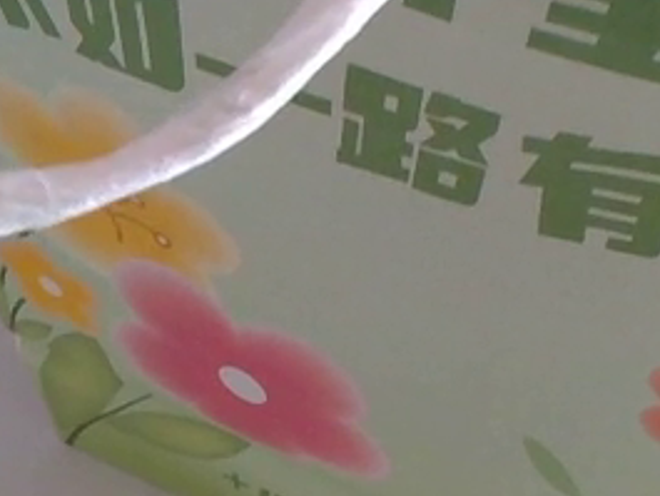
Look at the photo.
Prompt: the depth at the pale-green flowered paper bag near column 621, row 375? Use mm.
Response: 146 mm

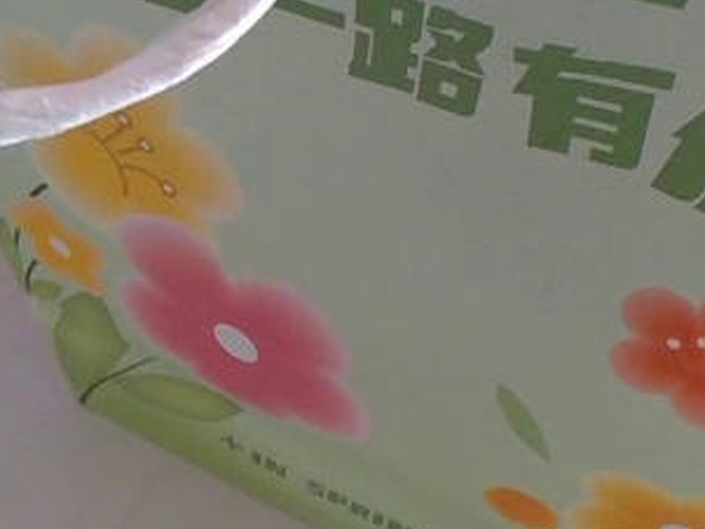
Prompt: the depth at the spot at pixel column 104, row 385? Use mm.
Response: 273 mm

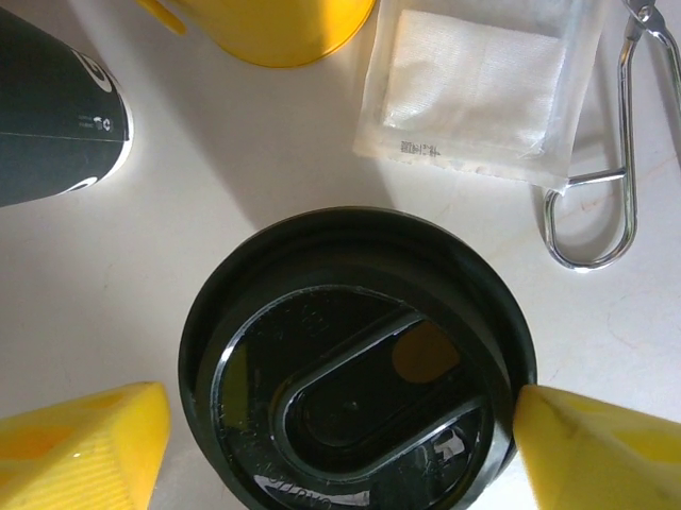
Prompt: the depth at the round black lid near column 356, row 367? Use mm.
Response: 101 mm

